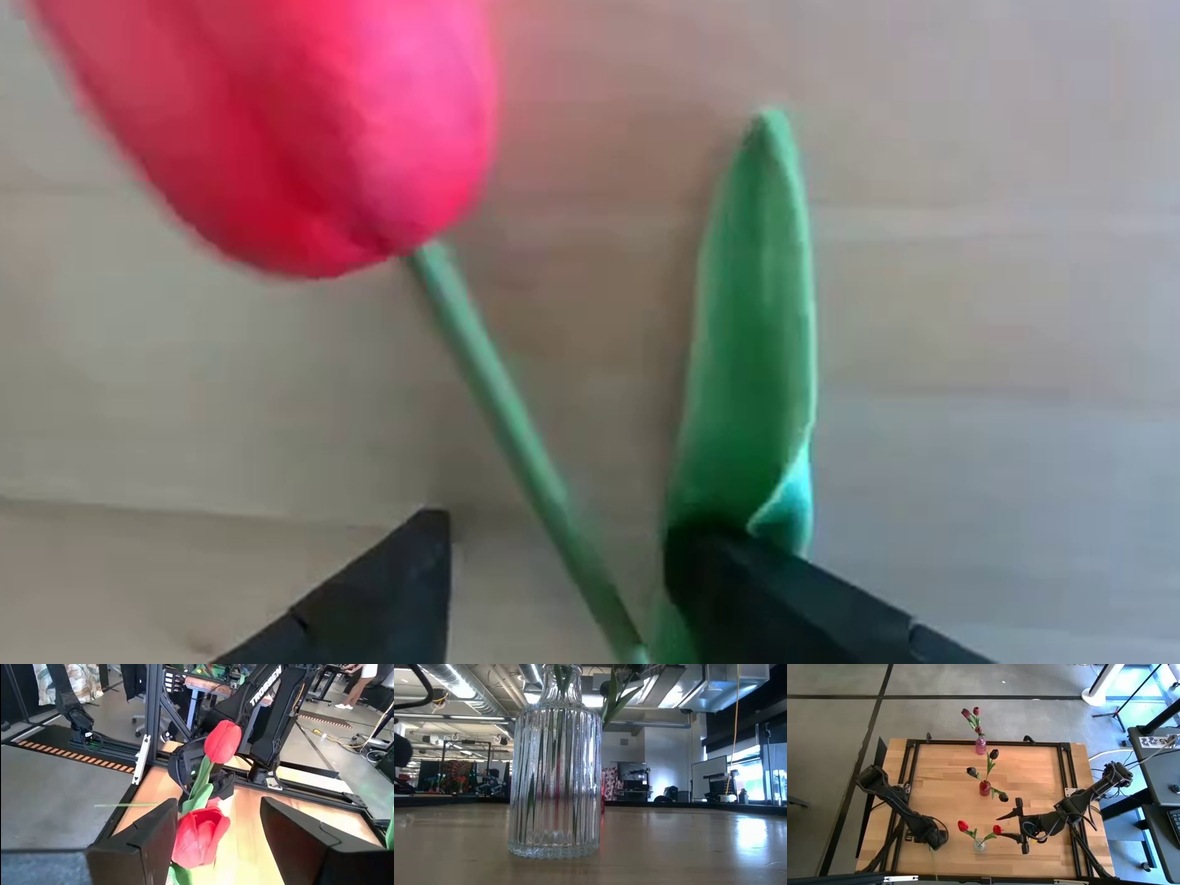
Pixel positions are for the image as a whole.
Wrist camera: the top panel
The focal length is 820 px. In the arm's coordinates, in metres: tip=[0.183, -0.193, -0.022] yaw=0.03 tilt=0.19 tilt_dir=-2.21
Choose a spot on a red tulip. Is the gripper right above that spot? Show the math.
Red tulip: at (270, 94)
Spot straight below the gripper: (550, 541)
Error right in the image ≈ -0.026 m
Error up in the image ≈ 0.059 m
Image right, in the arm's axes = (cos(yaw), sin(yaw)) = (cos(0.03), sin(0.03)) = (1.000, 0.030)
Image up, in the arm's axes = (-sin(yaw), cos(yaw)) = (-0.030, 1.000)
Move = error right × image right + error up × image up = -0.026 × (1.000, 0.030) + 0.059 × (-0.030, 1.000) = (-0.028, 0.058) m
Target = tip + move = (0.183, -0.193) + (-0.028, 0.058) = (0.155, -0.135) m
Length of the move = √((-0.028)² + 0.058²) = 0.064 m
Lined up (within 0.02 m)? 0.064 ≥ 0.02, so no
